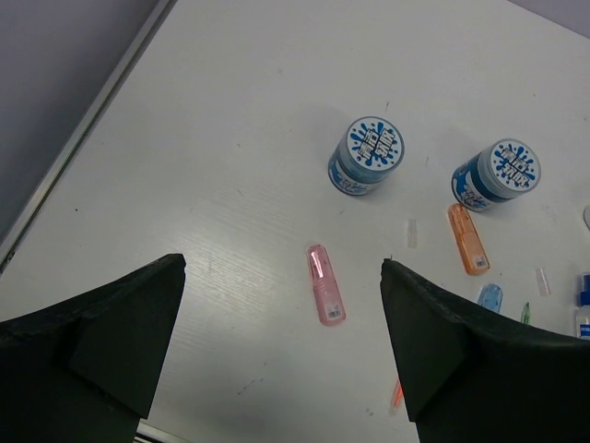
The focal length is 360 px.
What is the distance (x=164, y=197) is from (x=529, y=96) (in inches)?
19.86

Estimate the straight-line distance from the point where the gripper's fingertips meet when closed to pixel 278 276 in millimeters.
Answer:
240

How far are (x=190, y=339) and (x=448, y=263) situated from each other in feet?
0.975

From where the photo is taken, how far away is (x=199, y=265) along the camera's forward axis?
37.7cm

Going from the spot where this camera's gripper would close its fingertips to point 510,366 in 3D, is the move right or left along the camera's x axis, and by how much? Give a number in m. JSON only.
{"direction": "right", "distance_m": 0.041}

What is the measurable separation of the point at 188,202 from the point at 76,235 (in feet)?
0.378

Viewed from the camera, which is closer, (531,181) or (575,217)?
(531,181)

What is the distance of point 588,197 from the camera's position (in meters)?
0.474

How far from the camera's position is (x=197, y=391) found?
348mm

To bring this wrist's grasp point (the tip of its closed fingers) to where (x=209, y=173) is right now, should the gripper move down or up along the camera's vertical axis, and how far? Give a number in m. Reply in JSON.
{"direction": "up", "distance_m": 0.074}

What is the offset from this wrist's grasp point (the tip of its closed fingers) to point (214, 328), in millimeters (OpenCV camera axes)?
(-75, 87, 214)

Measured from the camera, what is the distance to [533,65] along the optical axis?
51.6 cm

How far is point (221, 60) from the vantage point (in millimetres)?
440

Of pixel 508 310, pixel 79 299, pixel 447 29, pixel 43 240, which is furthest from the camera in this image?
pixel 447 29

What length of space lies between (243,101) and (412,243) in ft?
0.852

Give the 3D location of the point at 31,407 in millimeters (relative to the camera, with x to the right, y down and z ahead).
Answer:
(-49, 34, 67)

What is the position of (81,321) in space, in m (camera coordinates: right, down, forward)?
(-0.048, 0.022, 0.081)

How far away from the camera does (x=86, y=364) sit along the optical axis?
8.2cm

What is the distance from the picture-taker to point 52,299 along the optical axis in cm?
34.8

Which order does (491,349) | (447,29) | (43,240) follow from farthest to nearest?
(447,29) → (43,240) → (491,349)

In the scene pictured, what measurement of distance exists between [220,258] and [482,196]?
0.299 m

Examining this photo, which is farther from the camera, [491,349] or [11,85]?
[11,85]

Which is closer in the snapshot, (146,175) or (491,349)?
(491,349)

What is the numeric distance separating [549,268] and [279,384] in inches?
13.90

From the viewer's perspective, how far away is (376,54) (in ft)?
1.567

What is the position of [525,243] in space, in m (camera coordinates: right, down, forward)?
(0.285, 0.023, 0.442)

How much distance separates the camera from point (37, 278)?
350 millimetres
